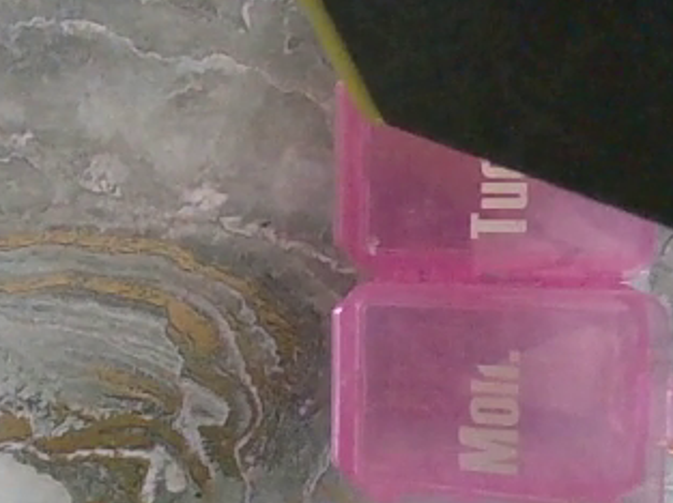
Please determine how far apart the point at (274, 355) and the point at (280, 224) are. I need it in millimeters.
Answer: 20
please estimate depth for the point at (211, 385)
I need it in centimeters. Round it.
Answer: 13
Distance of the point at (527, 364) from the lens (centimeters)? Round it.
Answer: 10
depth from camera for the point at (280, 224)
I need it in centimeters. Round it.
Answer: 13
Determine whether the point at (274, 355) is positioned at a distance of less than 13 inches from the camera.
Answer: Yes
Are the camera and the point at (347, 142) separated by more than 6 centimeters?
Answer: Yes
